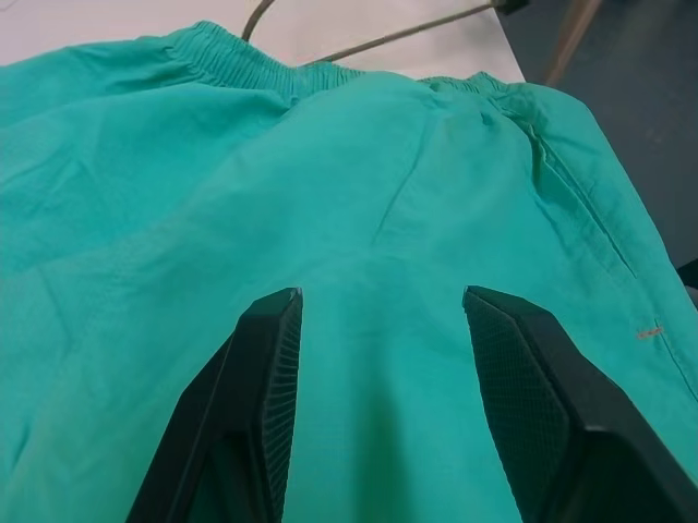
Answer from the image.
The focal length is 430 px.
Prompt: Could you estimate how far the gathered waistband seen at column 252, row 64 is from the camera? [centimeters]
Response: Estimated at 24.0 cm.

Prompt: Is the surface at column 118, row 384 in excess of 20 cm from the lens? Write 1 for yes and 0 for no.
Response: 0

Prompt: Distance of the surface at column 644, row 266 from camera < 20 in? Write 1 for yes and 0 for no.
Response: 1

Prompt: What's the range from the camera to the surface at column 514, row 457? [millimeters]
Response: Its depth is about 76 mm.

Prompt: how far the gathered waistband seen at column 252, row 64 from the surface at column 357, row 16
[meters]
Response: Around 0.142 m.

